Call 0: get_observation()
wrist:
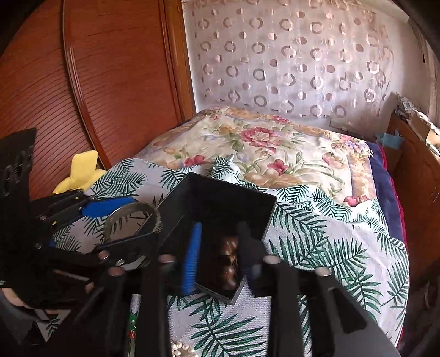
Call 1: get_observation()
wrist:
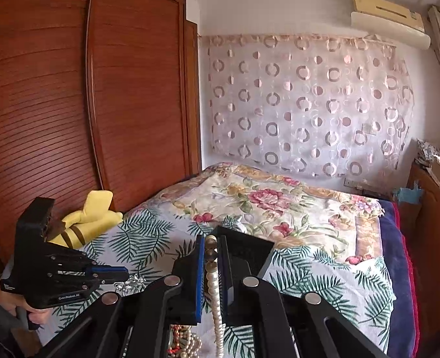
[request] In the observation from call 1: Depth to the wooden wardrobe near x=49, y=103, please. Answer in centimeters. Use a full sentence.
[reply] The estimated depth of the wooden wardrobe near x=49, y=103 from the camera is 59.2 cm.
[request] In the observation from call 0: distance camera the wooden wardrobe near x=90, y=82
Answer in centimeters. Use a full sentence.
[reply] The camera sees the wooden wardrobe near x=90, y=82 at a depth of 53.8 cm.
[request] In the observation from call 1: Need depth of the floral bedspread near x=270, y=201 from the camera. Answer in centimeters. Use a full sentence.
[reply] The distance from the camera to the floral bedspread near x=270, y=201 is 117.6 cm.
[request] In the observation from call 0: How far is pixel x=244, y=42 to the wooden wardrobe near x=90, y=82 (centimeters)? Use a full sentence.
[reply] The actual distance between pixel x=244, y=42 and the wooden wardrobe near x=90, y=82 is close to 158.6 cm.
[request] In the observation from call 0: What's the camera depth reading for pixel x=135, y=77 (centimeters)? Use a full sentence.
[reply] In camera coordinates, pixel x=135, y=77 has a depth of 77.3 cm.
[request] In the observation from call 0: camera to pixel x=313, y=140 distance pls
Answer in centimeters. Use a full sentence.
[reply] From where the picture was taken, pixel x=313, y=140 is about 92.4 cm away.
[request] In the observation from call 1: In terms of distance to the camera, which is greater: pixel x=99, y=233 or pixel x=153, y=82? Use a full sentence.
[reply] Comparing how far pixel x=99, y=233 and pixel x=153, y=82 are from the camera, the farther is pixel x=153, y=82.
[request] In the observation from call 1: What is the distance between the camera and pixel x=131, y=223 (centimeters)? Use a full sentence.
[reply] The picture puts pixel x=131, y=223 at a depth of 50.3 cm.
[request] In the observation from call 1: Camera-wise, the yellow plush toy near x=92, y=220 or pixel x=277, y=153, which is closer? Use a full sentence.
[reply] Between the yellow plush toy near x=92, y=220 and pixel x=277, y=153, the one more in the foreground is the yellow plush toy near x=92, y=220.
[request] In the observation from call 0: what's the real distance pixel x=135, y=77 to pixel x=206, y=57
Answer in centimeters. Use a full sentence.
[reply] The direct distance between pixel x=135, y=77 and pixel x=206, y=57 works out to 128.5 cm.
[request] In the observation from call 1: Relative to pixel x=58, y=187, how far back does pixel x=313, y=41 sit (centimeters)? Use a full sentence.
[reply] Relative to pixel x=58, y=187, pixel x=313, y=41 is further back by 75.6 cm.
